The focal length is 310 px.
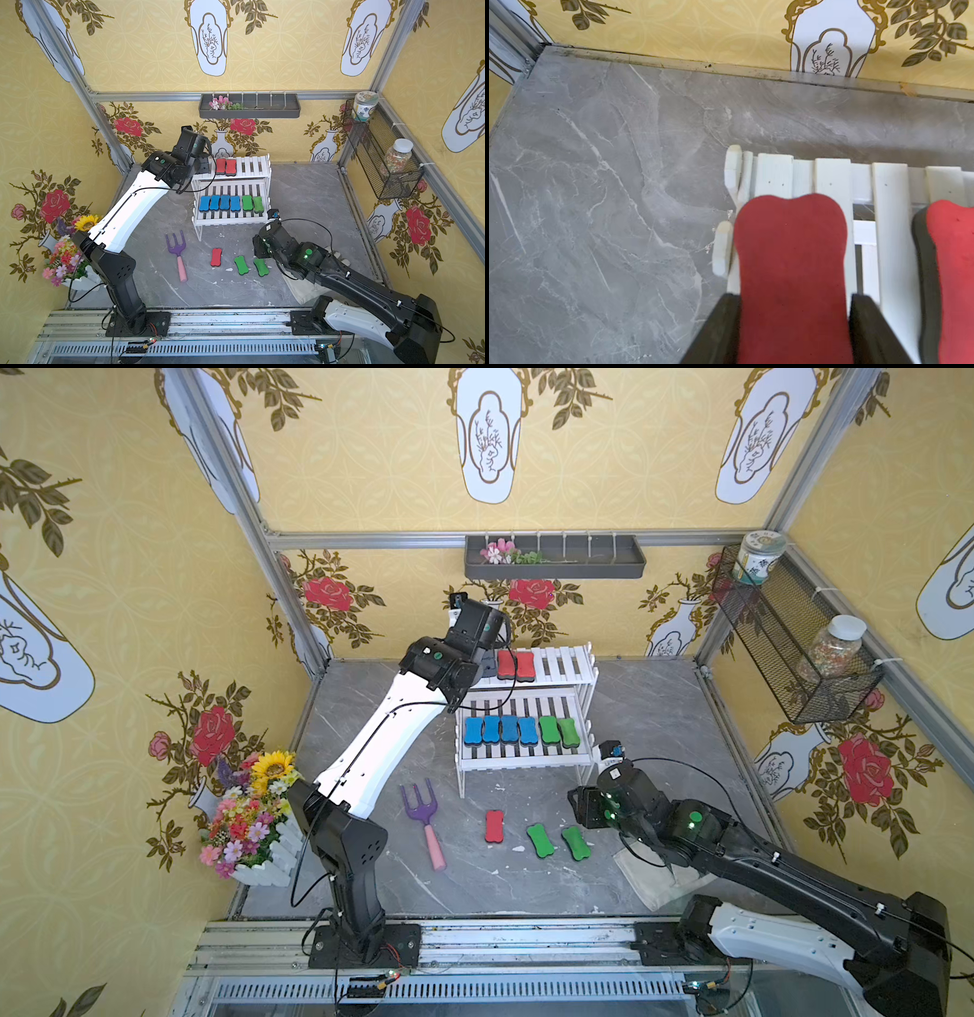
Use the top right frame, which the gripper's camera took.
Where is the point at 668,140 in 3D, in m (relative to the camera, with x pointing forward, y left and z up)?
(0.504, 0.093, 0.063)

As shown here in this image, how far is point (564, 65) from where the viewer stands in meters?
0.574

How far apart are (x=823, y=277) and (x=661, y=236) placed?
1.288ft

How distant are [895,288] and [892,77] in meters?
0.467

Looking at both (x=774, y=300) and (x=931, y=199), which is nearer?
(x=774, y=300)

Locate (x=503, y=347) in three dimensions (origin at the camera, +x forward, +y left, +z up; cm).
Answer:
(44.9, 25.9, -17.5)

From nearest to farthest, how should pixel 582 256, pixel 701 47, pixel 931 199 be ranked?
pixel 931 199 → pixel 582 256 → pixel 701 47

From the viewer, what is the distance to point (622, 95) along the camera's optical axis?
21.29 inches

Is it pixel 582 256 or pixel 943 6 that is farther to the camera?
pixel 582 256

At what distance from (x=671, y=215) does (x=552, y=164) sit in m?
0.199

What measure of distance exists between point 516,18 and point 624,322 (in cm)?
48.6

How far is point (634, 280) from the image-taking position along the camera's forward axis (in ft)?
1.471

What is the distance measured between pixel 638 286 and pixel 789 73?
383 mm

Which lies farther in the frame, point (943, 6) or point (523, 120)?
point (523, 120)

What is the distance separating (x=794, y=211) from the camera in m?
0.102

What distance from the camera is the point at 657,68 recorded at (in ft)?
1.805

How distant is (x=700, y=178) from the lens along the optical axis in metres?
0.479

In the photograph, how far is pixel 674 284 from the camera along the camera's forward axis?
0.439 m

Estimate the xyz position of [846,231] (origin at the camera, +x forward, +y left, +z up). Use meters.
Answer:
(0.094, -0.036, -0.014)

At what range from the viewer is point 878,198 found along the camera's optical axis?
0.510 feet

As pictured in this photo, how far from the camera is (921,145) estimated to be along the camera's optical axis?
1.458 feet

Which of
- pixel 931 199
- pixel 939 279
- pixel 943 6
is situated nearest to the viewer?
pixel 939 279

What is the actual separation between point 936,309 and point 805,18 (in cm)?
40.9
